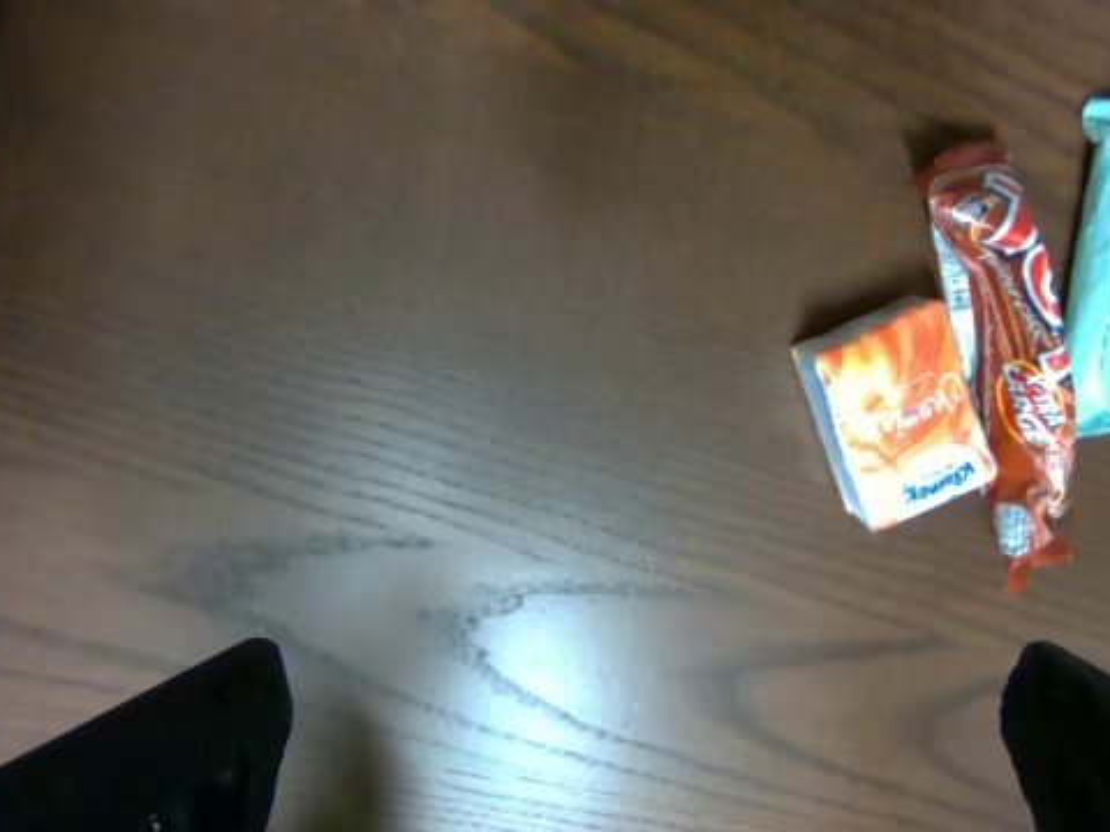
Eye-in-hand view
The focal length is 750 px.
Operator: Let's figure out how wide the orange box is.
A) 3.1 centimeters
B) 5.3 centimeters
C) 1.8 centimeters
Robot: B) 5.3 centimeters
